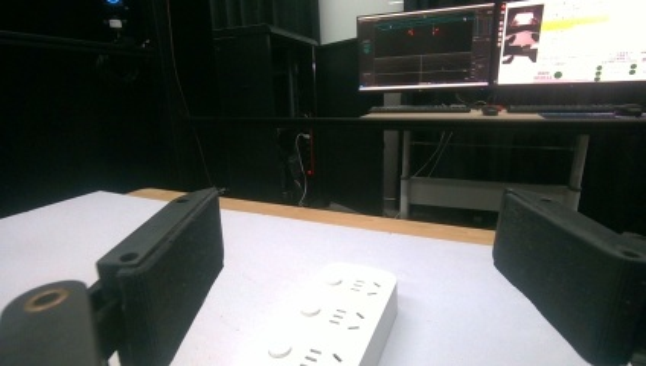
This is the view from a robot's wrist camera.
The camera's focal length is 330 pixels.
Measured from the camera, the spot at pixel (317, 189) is 2.15 metres away.
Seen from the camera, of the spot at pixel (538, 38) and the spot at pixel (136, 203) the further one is the spot at pixel (538, 38).
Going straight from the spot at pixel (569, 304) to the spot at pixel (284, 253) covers 0.35 metres.
